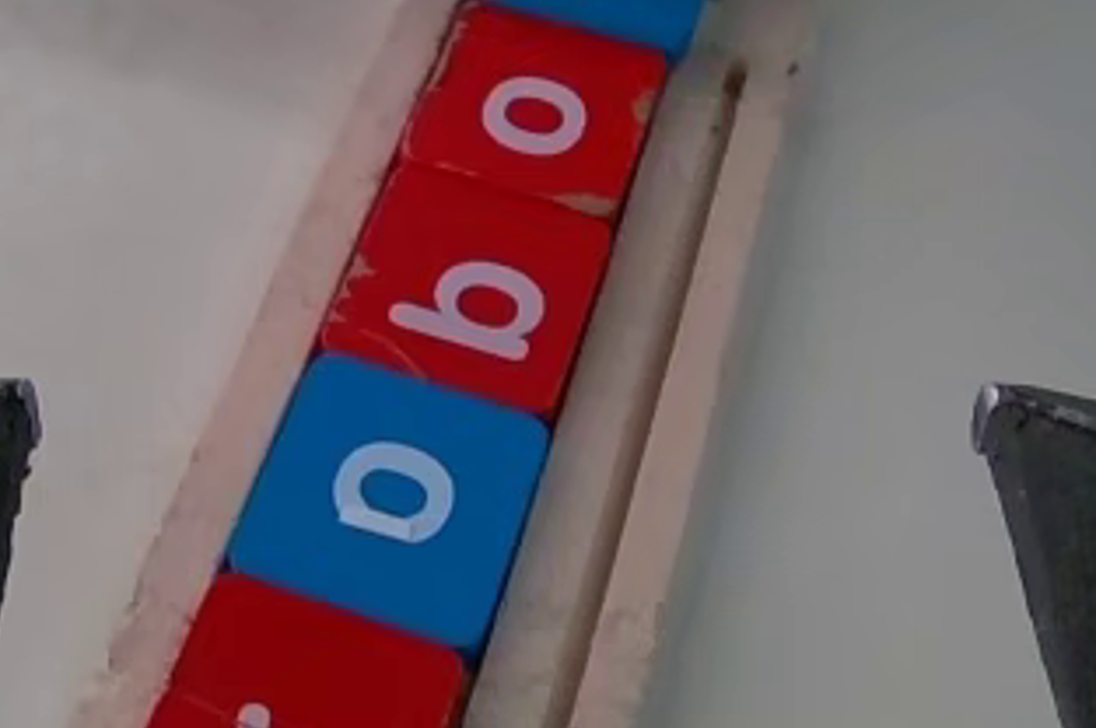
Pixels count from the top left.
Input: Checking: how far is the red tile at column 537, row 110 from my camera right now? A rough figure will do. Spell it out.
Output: one hundred ninety-eight millimetres
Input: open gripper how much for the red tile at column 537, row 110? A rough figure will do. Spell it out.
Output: thirty millimetres
